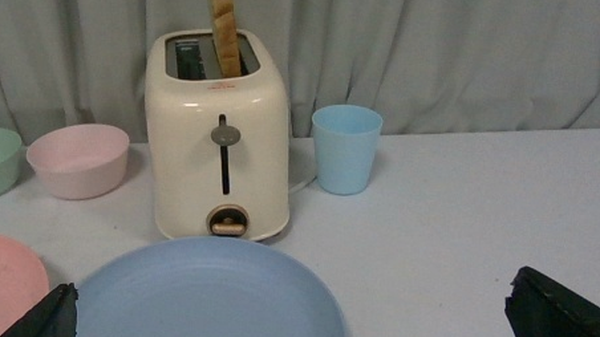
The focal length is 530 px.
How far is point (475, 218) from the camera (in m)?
0.561
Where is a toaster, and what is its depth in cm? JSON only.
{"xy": [218, 129], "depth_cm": 43.8}
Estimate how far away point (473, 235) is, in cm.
53.5
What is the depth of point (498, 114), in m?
0.706
